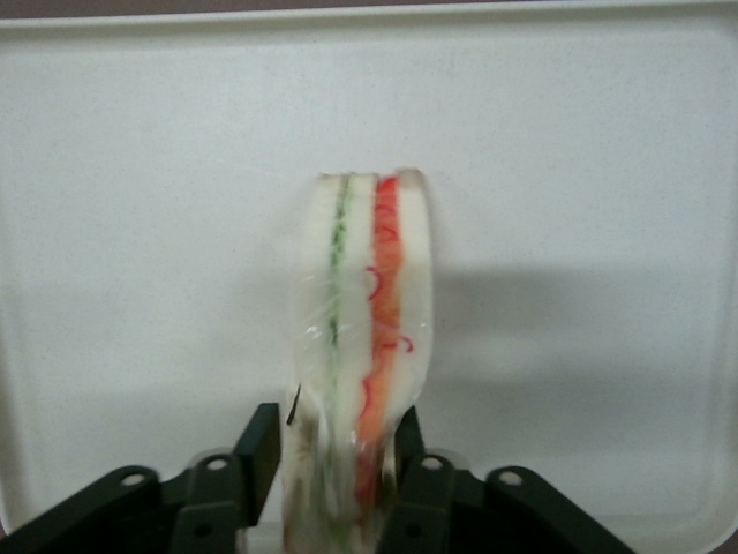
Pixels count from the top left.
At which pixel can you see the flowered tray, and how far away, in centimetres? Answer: not in frame
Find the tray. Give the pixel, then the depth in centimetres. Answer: (140, 173), 20.8 centimetres
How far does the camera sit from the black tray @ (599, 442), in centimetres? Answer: not visible
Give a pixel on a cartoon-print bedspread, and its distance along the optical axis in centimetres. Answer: cartoon-print bedspread not visible
